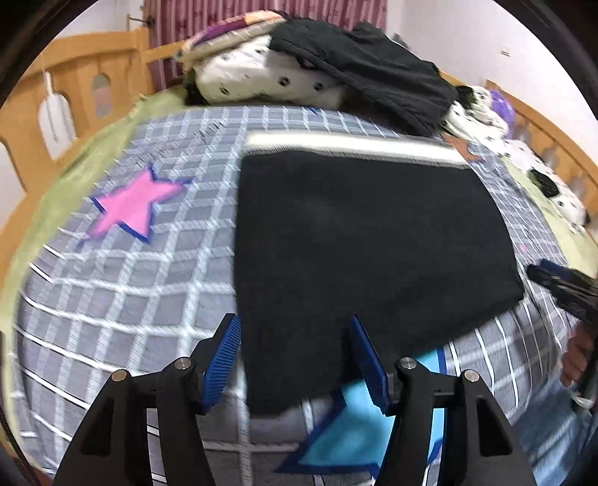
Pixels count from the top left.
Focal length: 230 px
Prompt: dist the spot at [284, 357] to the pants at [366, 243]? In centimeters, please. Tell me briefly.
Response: The spot at [284, 357] and the pants at [366, 243] are 10.4 centimeters apart.

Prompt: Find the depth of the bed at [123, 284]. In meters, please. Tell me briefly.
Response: From the lens, the bed at [123, 284] is about 0.167 meters away.

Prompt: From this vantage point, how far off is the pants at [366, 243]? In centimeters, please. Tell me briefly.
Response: The pants at [366, 243] appears at a camera distance of 17.3 centimeters.

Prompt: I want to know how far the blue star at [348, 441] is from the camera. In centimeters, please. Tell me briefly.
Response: The blue star at [348, 441] is at a depth of 10.8 centimeters.

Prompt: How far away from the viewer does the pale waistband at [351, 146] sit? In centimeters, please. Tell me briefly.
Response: From the lens, the pale waistband at [351, 146] is about 24.3 centimeters away.

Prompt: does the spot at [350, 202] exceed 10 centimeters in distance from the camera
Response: yes

